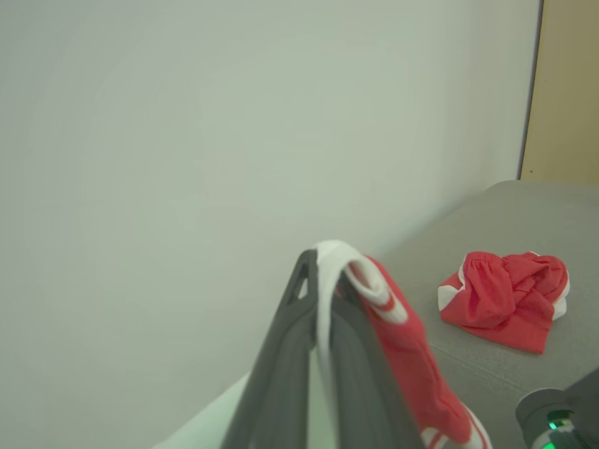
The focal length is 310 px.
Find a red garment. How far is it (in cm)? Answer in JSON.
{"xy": [509, 289], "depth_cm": 40.4}
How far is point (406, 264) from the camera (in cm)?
64.0
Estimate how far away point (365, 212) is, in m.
0.754
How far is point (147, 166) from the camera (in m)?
0.392
